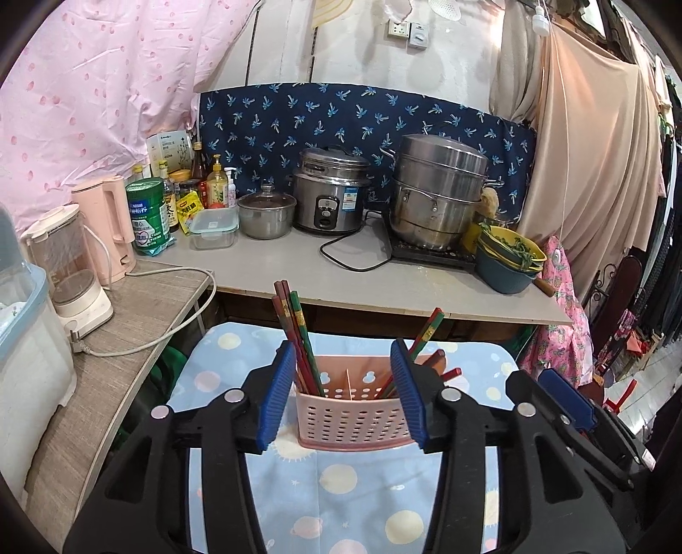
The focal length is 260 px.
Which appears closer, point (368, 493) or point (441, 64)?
point (368, 493)

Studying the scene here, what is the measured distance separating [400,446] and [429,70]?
1269mm

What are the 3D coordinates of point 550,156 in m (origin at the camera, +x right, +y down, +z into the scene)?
(0.846, -0.488, 0.729)

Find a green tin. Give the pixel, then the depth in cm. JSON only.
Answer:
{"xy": [147, 213], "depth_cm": 55.0}

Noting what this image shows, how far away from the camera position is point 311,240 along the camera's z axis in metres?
0.807

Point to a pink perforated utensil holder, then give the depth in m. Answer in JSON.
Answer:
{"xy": [354, 414], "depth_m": 0.261}

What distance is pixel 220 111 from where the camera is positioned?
0.847 m

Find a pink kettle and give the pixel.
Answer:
(107, 222)

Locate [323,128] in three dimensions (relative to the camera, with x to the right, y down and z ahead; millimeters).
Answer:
(-70, -567, 887)

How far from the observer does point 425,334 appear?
291mm

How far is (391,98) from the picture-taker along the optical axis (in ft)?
2.649

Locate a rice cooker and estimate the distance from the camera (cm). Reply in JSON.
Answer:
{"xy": [333, 192], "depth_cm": 74.7}

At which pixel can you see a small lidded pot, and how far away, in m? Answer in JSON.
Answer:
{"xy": [267, 213], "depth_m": 0.727}

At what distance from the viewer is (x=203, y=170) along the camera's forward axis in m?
0.832

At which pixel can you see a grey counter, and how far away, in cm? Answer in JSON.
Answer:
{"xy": [384, 277], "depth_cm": 67.6}

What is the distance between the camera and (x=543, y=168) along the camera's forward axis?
2.502ft

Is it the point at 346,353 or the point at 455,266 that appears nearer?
the point at 346,353

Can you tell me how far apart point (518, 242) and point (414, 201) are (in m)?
0.327

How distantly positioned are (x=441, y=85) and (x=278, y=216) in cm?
89.7

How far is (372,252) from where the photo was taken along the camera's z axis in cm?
78.6

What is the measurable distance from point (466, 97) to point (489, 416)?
4.148ft

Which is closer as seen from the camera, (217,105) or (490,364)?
(490,364)

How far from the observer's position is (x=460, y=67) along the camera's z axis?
0.791 m
